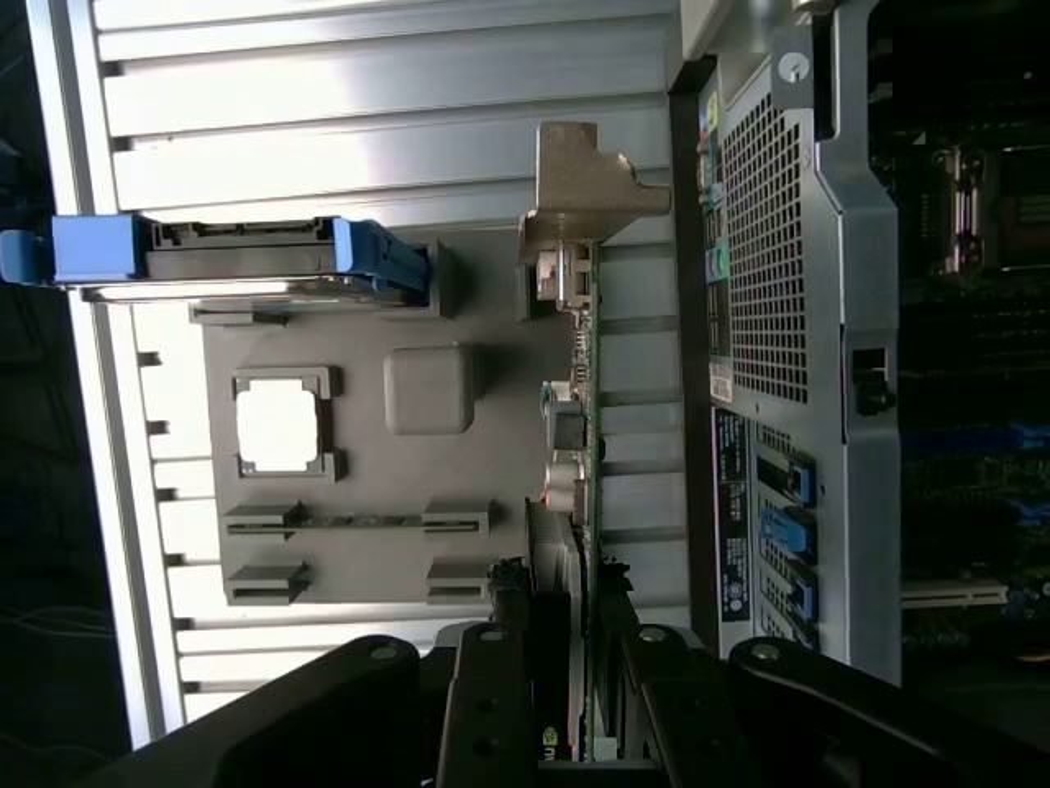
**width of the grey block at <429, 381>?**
30 mm.

